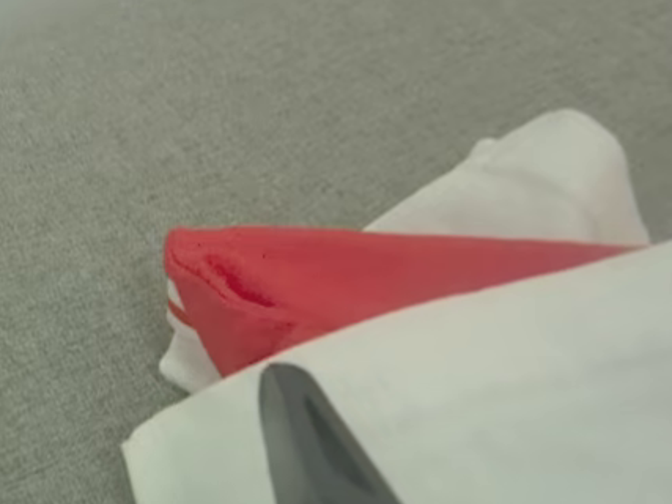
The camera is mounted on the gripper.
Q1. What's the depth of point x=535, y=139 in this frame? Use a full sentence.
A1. In camera coordinates, point x=535, y=139 has a depth of 18.5 centimetres.

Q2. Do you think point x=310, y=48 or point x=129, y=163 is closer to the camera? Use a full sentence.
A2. The nearer to the camera, of point x=310, y=48 and point x=129, y=163, is point x=129, y=163.

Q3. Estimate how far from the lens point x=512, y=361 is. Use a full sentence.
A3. Point x=512, y=361 has a depth from the camera of 13.0 centimetres.

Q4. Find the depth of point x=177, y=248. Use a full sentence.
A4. Point x=177, y=248 appears at a camera distance of 15.3 centimetres.

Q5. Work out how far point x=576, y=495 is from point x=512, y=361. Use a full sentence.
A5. The vector from point x=576, y=495 to point x=512, y=361 has a length of 2.2 centimetres.

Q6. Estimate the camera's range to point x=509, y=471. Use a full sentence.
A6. From the viewpoint of this photo, point x=509, y=471 is 12.4 centimetres away.

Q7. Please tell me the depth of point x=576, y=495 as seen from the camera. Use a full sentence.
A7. The depth of point x=576, y=495 is 12.6 centimetres.

